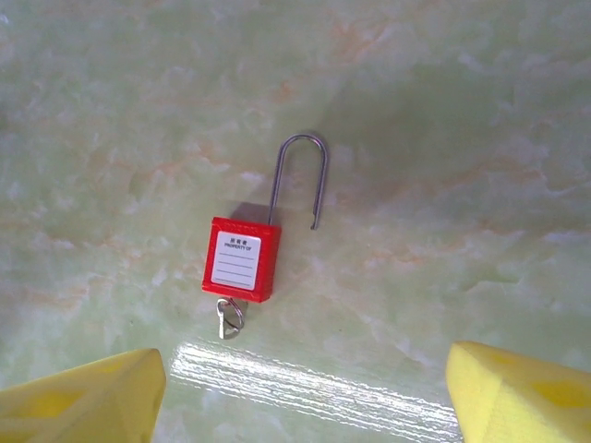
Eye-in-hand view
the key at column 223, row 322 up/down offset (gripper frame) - down 8.4 cm
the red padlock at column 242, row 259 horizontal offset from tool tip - left 3.4 cm
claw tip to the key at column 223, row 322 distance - 15.0 cm
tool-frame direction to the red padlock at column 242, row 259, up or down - down
